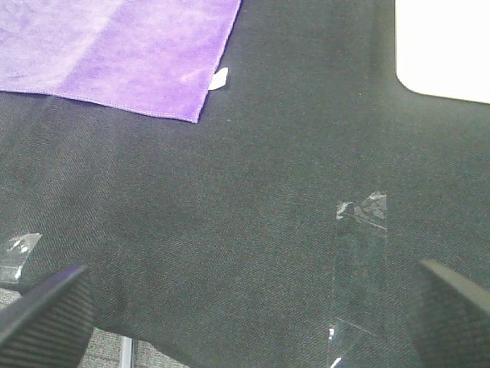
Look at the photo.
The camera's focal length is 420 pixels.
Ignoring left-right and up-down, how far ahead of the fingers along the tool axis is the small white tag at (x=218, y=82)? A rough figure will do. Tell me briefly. 37 cm in the pointing direction.
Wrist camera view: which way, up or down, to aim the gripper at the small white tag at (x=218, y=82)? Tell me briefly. Move up in the image.
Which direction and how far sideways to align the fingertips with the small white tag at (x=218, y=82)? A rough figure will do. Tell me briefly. Should be 3 cm to the left.
